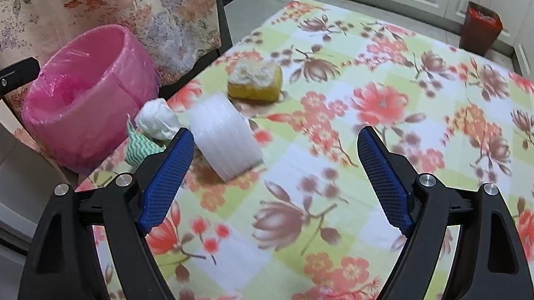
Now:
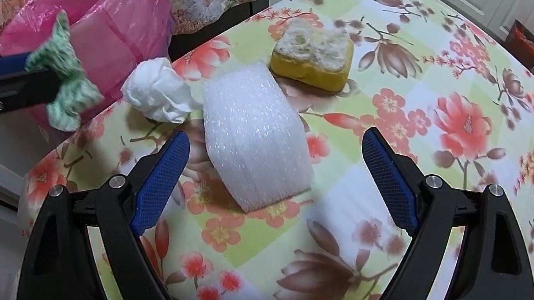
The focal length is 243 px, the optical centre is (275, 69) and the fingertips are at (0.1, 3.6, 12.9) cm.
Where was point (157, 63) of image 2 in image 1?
[157, 102]
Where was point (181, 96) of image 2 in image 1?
[173, 122]
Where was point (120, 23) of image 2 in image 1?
[125, 82]
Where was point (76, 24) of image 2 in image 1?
[95, 86]
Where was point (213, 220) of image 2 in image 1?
[206, 193]
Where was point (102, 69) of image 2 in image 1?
[115, 115]
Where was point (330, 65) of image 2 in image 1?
[263, 84]
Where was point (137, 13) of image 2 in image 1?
[134, 73]
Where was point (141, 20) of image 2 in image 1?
[137, 78]
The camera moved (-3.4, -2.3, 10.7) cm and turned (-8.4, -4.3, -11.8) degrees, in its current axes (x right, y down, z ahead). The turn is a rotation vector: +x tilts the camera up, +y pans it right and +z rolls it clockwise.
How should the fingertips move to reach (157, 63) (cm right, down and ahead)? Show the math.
Match in image 1: (157, 102)
Lens distortion: too large to triangulate
Estimated depth ≈ 17.1 cm
Right of the camera ≈ -9.1 cm
Down from the camera ≈ -0.4 cm
Offset = (right, down, depth) − fingertips = (-9.1, -0.4, 17.1) − (0.1, 3.6, 12.9) = (-9.2, -4.0, 4.2) cm
Between the fingers? no
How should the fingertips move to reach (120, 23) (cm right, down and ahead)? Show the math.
Match in image 1: (125, 82)
Lens distortion: too large to triangulate
Estimated depth ≈ 19.2 cm
Right of the camera ≈ -14.7 cm
Down from the camera ≈ -4.3 cm
Offset = (right, down, depth) − fingertips = (-14.7, -4.3, 19.2) − (0.1, 3.6, 12.9) = (-14.8, -7.9, 6.3) cm
Between the fingers? no
